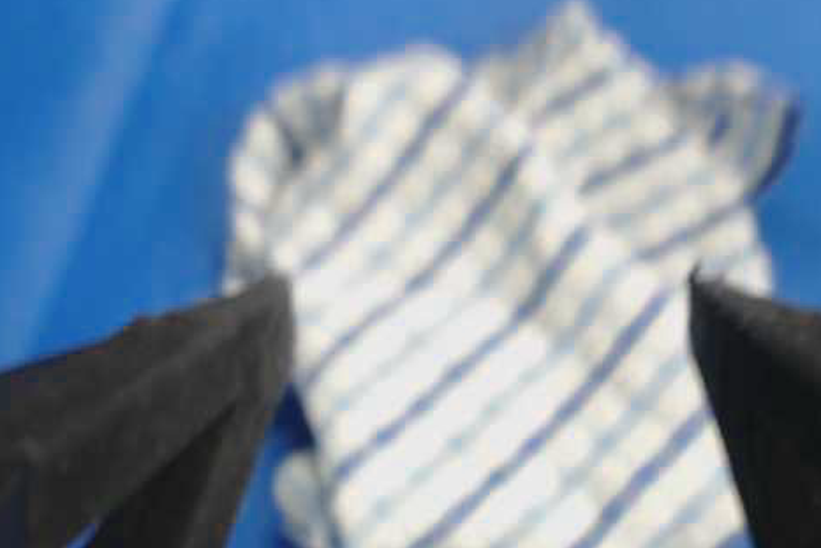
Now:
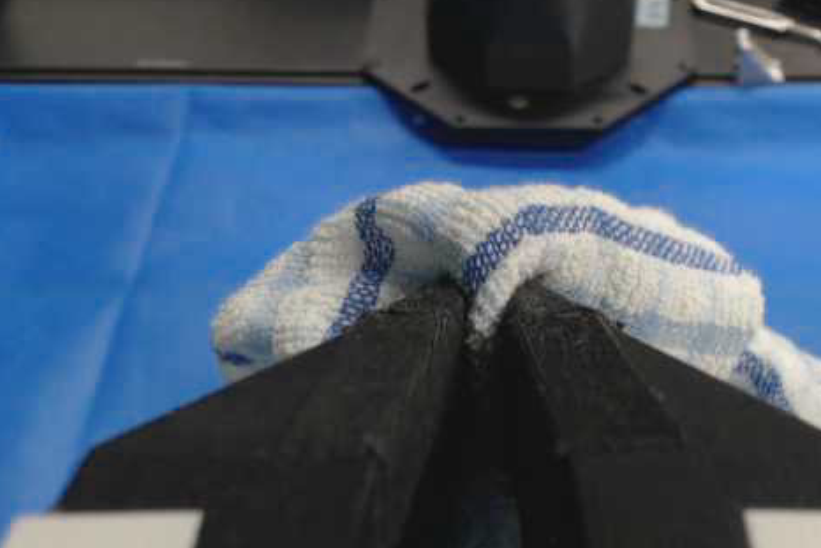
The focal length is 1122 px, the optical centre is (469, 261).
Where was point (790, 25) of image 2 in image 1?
out of view
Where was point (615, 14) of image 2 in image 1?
out of view
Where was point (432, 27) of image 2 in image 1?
out of view
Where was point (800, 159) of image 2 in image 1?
out of view
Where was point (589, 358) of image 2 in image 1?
on the gripper
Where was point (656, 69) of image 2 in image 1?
out of view
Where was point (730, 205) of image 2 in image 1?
out of view
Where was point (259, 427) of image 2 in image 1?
on the gripper
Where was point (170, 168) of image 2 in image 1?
out of view
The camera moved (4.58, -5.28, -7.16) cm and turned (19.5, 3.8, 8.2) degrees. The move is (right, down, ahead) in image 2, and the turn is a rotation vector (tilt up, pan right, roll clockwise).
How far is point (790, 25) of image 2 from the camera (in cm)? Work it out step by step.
Same point in image 1: out of view, so can't triangulate
Depth ≈ 75.1 cm
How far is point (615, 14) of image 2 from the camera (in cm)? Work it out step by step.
Same point in image 1: out of view, so can't triangulate
Depth ≈ 65.3 cm
